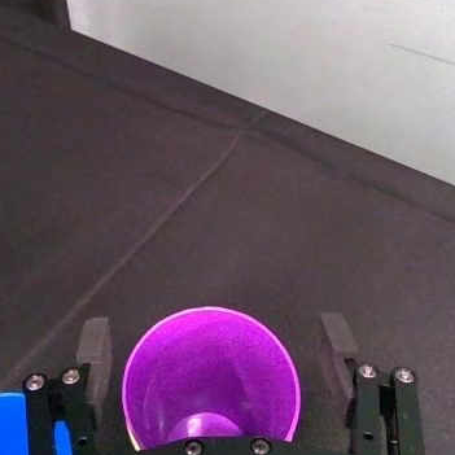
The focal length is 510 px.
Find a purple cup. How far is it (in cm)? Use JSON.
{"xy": [209, 372], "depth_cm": 22.3}
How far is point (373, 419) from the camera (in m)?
0.138
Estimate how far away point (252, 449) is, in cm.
11.7
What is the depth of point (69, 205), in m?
0.374
